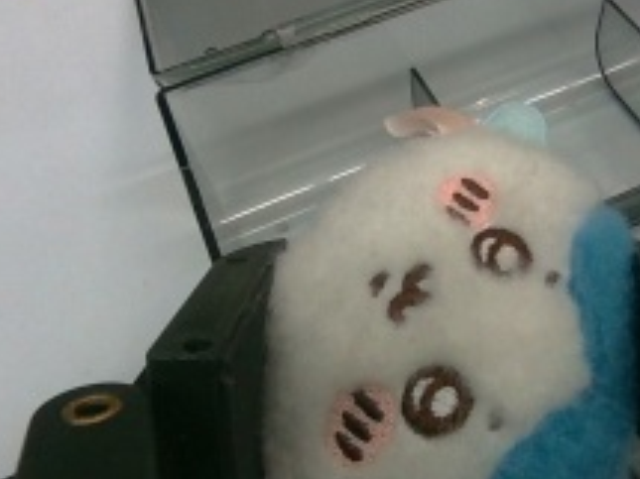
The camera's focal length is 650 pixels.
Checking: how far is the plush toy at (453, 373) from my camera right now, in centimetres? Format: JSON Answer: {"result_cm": 6.9}
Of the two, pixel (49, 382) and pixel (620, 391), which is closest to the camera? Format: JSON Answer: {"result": "pixel (620, 391)"}
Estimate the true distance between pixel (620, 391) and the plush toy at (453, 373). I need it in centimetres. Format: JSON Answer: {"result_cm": 2.3}
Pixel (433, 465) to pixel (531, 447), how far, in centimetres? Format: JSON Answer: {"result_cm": 1.1}
